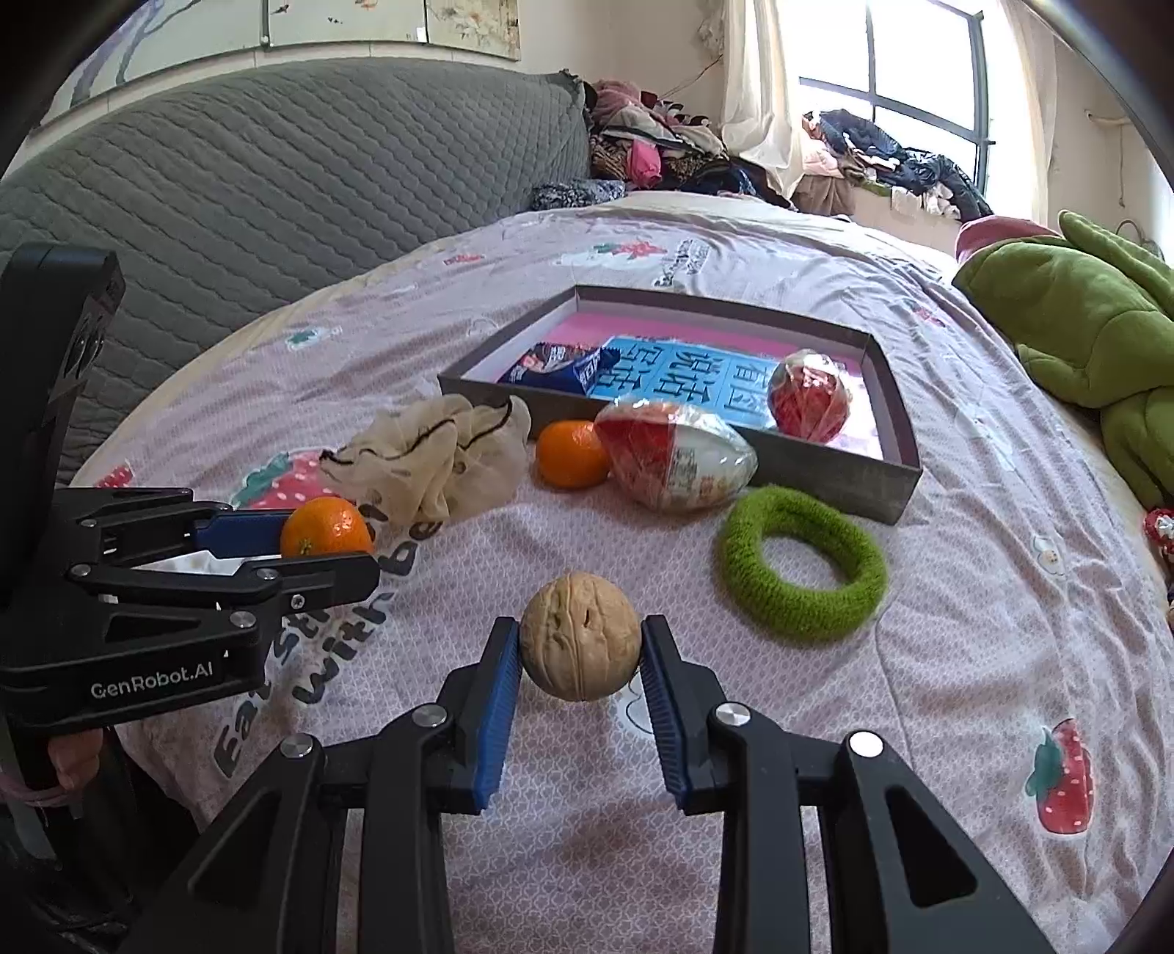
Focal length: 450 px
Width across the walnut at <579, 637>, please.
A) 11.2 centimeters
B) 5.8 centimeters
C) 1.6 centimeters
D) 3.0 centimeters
D
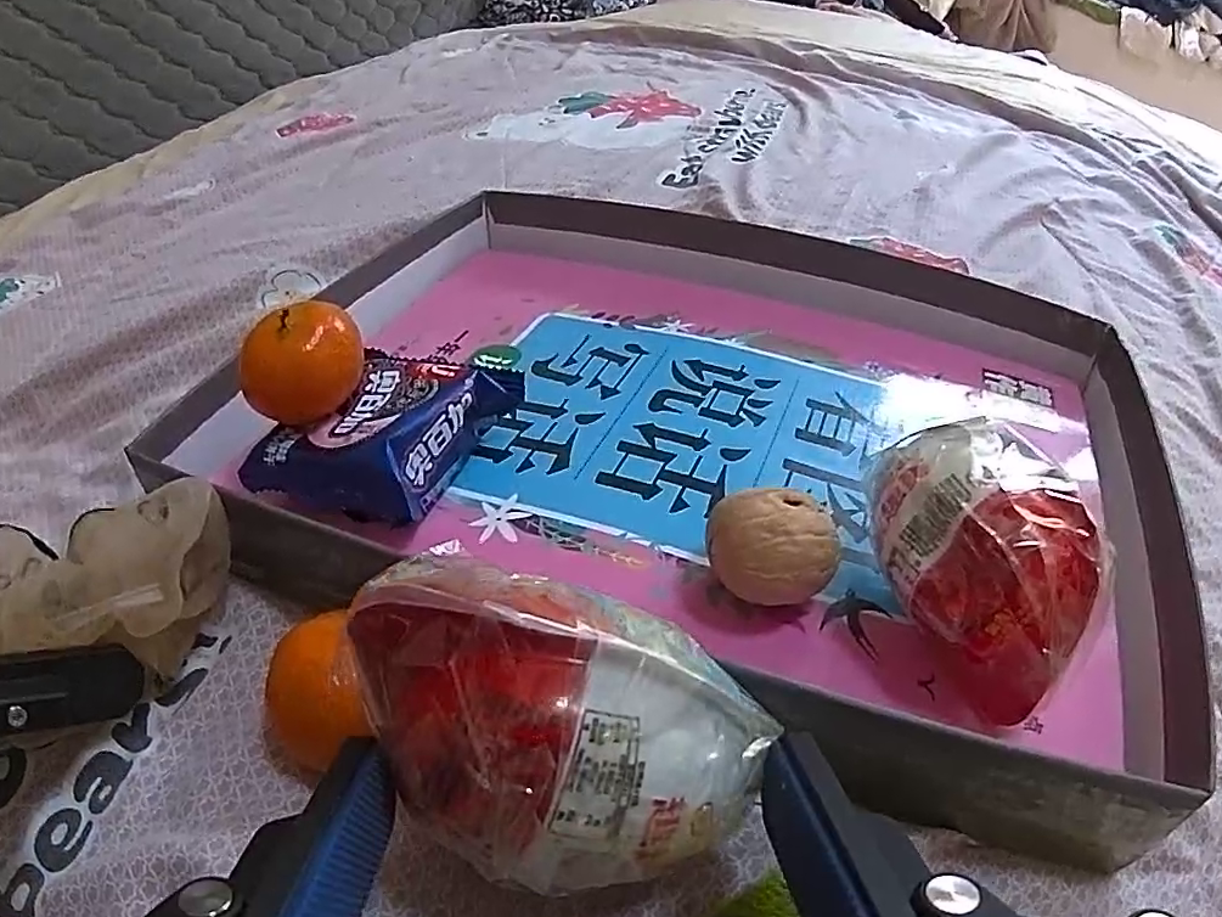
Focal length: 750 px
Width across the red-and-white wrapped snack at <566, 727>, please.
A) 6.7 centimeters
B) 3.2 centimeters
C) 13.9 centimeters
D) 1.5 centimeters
A
